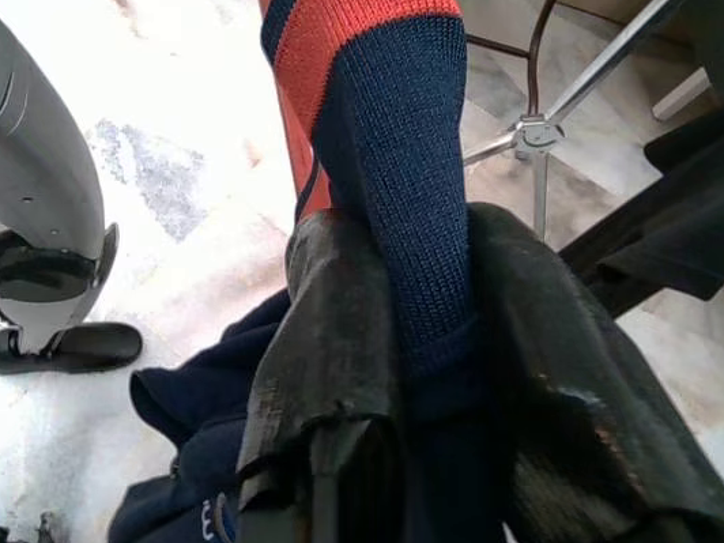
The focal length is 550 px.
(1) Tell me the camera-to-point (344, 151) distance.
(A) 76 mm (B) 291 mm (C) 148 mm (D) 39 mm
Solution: A
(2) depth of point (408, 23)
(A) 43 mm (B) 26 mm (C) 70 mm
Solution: C
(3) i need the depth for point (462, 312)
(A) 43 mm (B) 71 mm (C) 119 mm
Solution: B
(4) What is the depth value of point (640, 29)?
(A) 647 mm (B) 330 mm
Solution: A
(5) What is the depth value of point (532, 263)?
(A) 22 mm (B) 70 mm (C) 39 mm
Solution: B
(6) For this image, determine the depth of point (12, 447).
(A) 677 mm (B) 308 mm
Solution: A
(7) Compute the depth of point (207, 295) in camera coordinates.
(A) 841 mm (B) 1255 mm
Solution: A
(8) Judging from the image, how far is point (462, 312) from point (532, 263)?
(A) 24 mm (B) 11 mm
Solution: B
